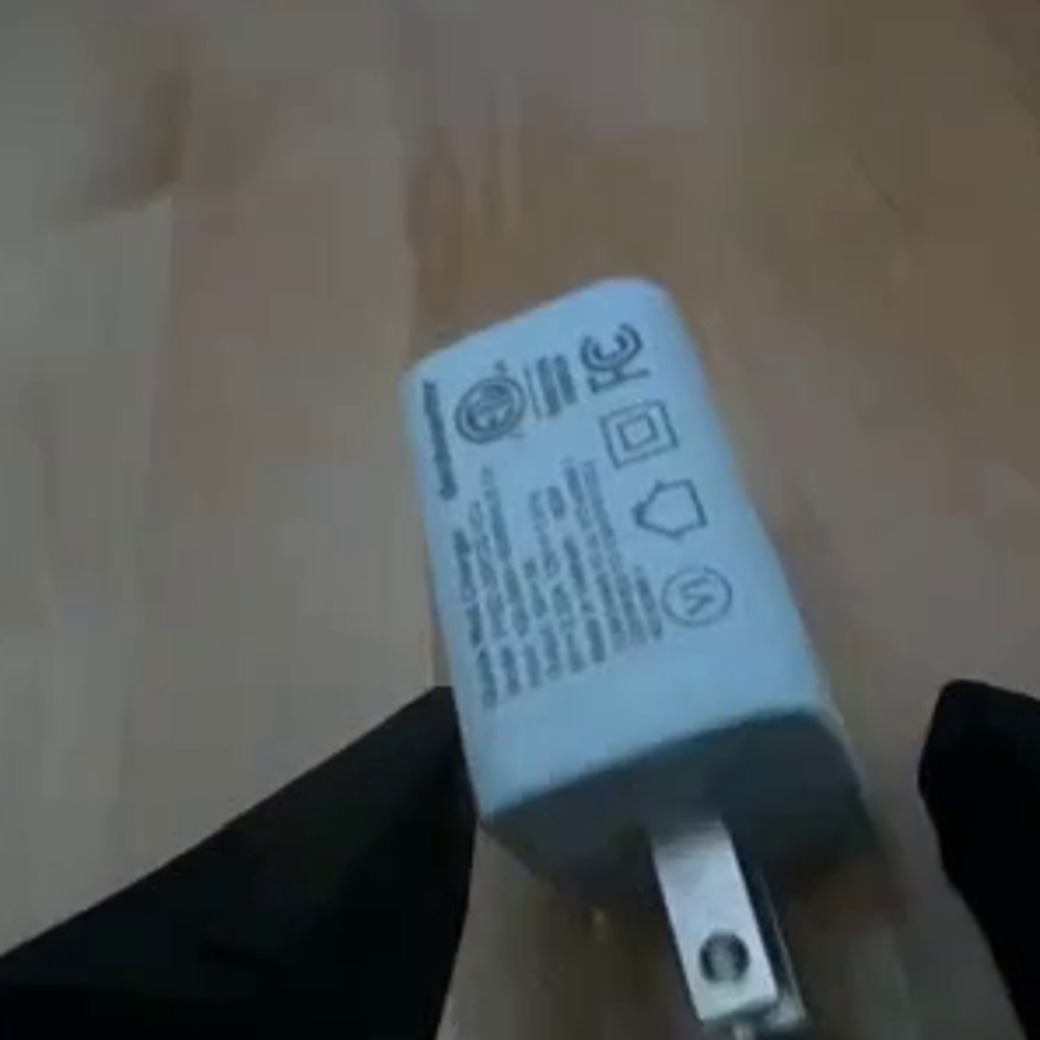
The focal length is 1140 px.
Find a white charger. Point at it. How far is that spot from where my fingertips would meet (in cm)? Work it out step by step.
Where the fingertips would meet: pixel (713, 729), depth ≈ 10.9 cm
White charger: pixel (649, 723), depth ≈ 6.9 cm
Ahead = object depth - fingertip depth = 6.9 - 10.9 = -4.0 cm
Right of the fingertips ≈ -0.8 cm
Down from the fingertips ≈ -0.7 cm
Total distance = √(ahead² + right² + down²) = √((-4.0)² + (-0.8)² + (-0.7)²) = 4.1 cm
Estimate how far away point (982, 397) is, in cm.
12.1
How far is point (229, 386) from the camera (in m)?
0.162
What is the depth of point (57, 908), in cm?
12.5
